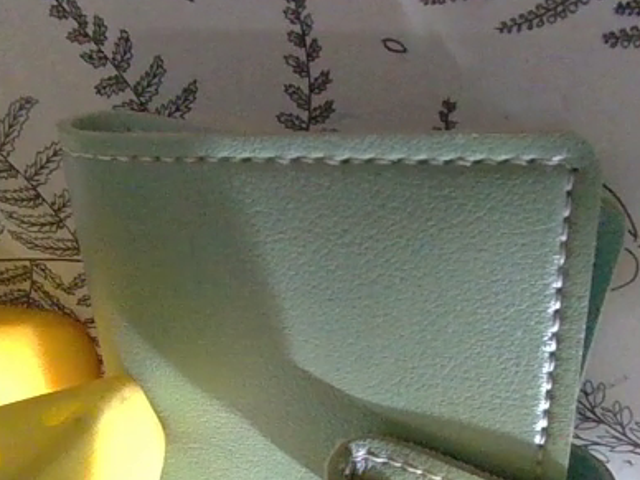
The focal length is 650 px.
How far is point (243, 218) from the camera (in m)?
0.085
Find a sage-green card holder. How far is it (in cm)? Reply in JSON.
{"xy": [340, 310], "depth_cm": 8.6}
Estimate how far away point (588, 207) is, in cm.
7.2
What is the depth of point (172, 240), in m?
0.089
